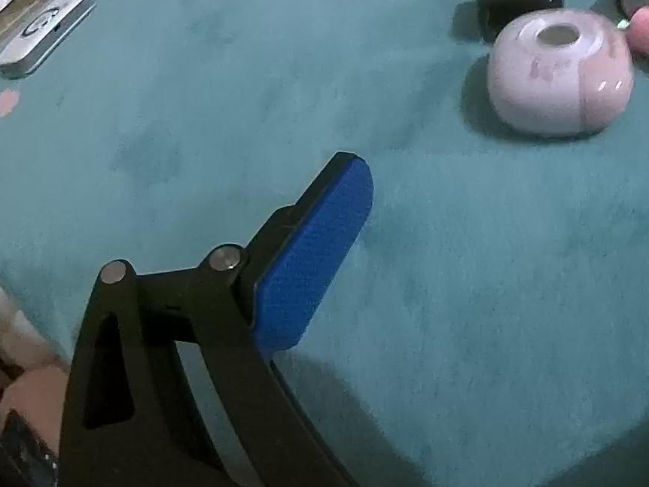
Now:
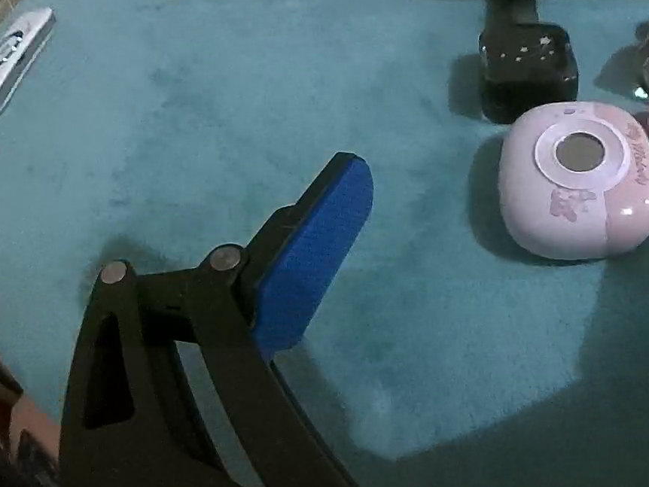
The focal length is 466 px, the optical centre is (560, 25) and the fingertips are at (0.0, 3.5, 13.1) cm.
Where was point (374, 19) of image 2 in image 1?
out of view
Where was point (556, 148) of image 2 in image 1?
[538, 33]
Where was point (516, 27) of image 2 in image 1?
out of view
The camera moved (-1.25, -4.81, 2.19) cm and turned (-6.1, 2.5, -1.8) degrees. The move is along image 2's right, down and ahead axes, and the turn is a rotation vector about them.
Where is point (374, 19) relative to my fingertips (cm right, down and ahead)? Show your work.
In image 1: out of view, so can't triangulate
Depth by eye ≈ 20.5 cm
Right of the camera ≈ -8.7 cm
Down from the camera ≈ -0.3 cm
Offset = (right, down, depth) - fingertips = (-8.7, -0.3, 20.5) - (0.0, 3.5, 13.1) = (-8.7, -3.8, 7.4) cm
Would the fingertips close on that exact spot? no
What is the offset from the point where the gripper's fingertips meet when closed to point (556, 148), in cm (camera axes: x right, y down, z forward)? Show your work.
In image 1: (538, 33)
Lens distortion: small
Without the rotation = (538, 33) rotated by (6.1, -2.5, 1.8) degrees = (518, -18)
Shift in y = -18 - 148 = -166 px
Pixels from centre = -18 - 25 = -43 px
Depth = (focal length · move down - pixels from centre · move ahead) / shift = (466 · (-4.81) - (-43) · 2.19) / (-166) = (-2241.46 - (-94.17)) / (-166) = -2147.29 / (-166) = 12.9 cm
Right of the camera = (x - centre x) · depth / focal length = (556 - 560) · 12.9 / 466 = -0.1 cm
Down from the camera = (y - centre y) · depth / focal length = (148 - 25) · 12.9 / 466 = 3.4 cm
Offset = (right, down, depth) - fingertips = (-0.1, 3.4, 12.9) - (0.0, 3.5, 13.1) = (-0.1, -0.1, -0.2) cm
Would the fingertips close on that exact spot? yes
